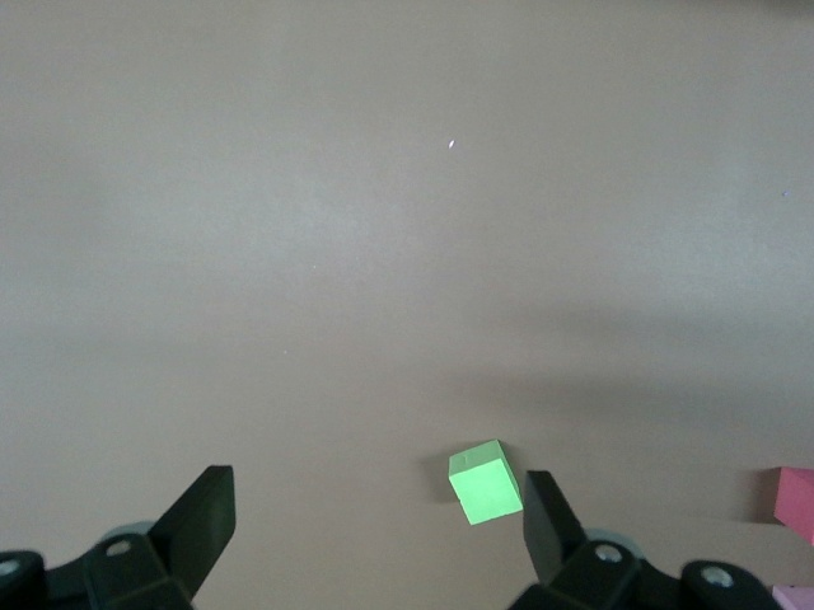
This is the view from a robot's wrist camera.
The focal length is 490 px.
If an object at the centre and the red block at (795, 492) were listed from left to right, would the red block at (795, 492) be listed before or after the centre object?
After.
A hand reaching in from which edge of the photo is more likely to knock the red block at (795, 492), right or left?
Right.
